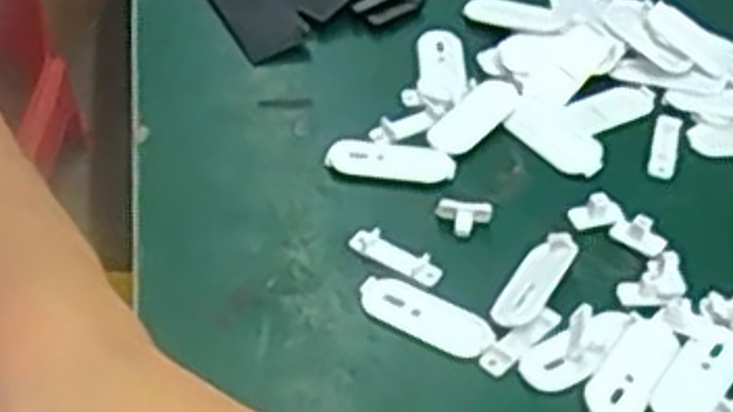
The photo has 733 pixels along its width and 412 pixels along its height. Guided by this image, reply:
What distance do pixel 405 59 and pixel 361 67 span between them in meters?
0.020

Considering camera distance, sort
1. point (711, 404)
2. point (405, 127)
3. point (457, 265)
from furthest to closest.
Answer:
point (405, 127) → point (457, 265) → point (711, 404)

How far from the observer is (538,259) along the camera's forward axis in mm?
460

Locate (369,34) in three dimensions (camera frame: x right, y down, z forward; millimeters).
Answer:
(1, -78, 564)

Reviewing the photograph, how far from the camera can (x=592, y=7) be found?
581 mm

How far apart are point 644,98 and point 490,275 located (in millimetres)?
129

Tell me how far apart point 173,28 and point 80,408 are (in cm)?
37.7

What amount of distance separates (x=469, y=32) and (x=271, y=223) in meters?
0.149

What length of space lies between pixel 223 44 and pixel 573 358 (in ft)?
0.751

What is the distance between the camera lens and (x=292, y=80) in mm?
544

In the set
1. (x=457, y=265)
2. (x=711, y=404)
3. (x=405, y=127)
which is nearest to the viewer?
(x=711, y=404)

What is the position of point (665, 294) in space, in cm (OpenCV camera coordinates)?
(10.6, 3.2, 44.6)

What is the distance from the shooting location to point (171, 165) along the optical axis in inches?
19.91

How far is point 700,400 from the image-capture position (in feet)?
1.352

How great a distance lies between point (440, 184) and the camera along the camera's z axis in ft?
1.602

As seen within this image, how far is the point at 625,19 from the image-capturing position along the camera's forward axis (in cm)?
57.0

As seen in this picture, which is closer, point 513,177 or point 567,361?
point 567,361

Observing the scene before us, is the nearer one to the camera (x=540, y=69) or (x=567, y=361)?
(x=567, y=361)

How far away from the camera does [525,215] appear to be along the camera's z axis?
0.482 m

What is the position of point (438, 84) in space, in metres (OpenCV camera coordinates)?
(0.031, -0.052, 0.538)

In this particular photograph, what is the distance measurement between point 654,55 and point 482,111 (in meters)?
0.085

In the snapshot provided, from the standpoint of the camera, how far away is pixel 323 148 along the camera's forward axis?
506 millimetres
